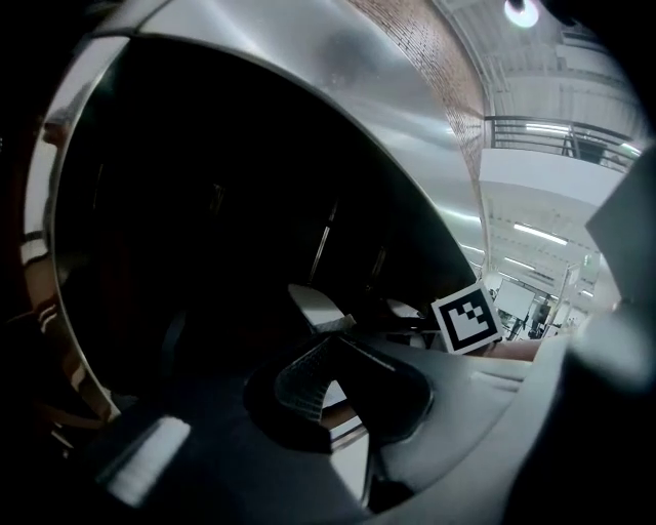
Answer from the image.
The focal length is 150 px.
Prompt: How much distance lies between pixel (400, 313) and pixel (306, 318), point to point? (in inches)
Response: Looks like 14.0 in.

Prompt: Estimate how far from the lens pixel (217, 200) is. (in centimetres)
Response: About 34.5 cm from the camera.

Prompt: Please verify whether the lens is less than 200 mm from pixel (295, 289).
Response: no

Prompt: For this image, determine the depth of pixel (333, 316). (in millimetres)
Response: I'd say 322 mm.

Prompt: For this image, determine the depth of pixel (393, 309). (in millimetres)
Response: I'd say 509 mm.

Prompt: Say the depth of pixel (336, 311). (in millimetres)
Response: 348 mm from the camera.

